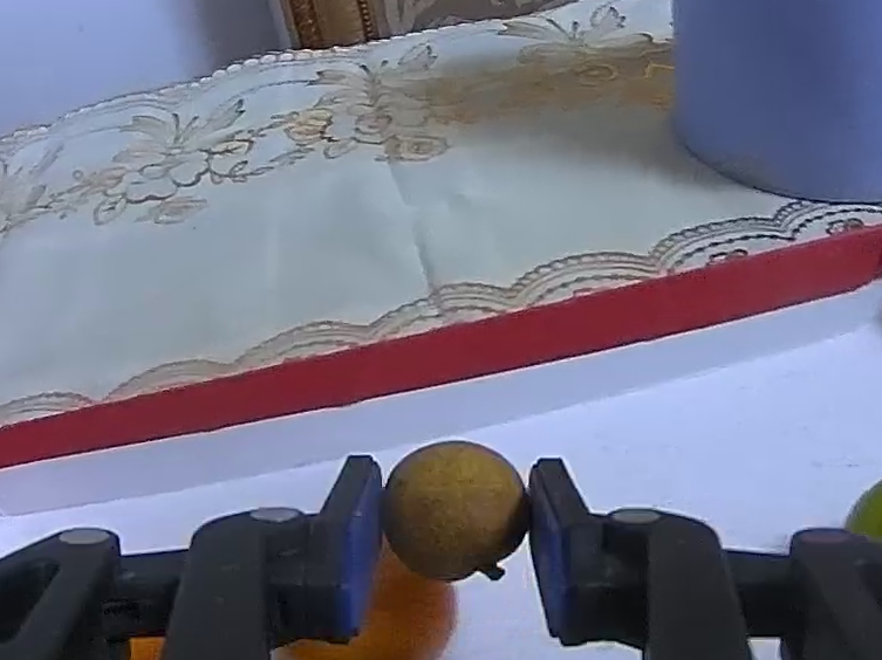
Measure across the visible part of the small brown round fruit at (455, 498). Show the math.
True size ≈ 2.2 cm
Endpoints: (455, 441), (455, 579)
Size in pixels = 579 − 441 = 138 px
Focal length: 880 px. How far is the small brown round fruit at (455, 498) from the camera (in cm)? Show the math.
Distance = focal length × true size / size in pixels = 880 × 2.2 / 138 = 14.0 cm
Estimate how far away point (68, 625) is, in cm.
7.3
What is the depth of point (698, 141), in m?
0.362
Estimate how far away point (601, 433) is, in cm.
24.2
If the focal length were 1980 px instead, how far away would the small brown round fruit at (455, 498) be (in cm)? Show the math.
Distance = focal length × true size / size in pixels = 1980 × 2.2 / 138 = 31.6 cm
